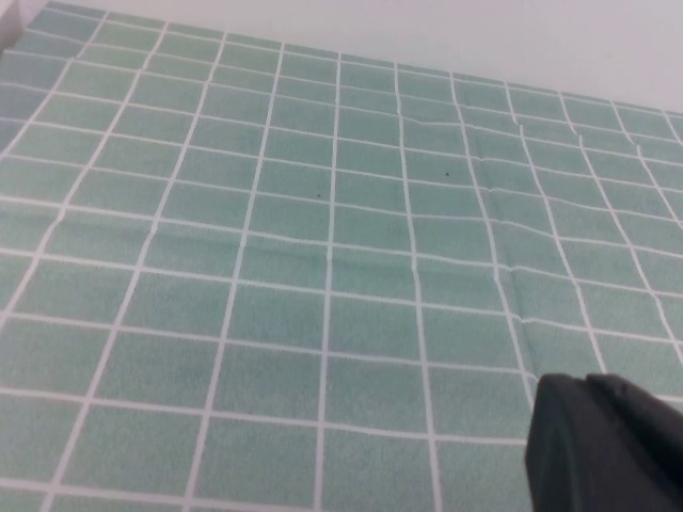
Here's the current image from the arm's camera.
farther-by the point at (575, 287) vs the point at (196, 358):
0.095m.
estimated depth of the point at (493, 152):
0.614m.
greater camera distance (the point at (444, 479), the point at (83, 112)):
The point at (83, 112).
the point at (602, 133) camera range:
0.674m.
spatial distance the point at (280, 66) to the point at (493, 152):
0.243m.
Distance (the point at (444, 479), the point at (83, 112)):
0.428m.
depth at the point at (280, 66):
0.687m.
Euclidean distance the point at (196, 358) to the point at (602, 133):
0.496m.
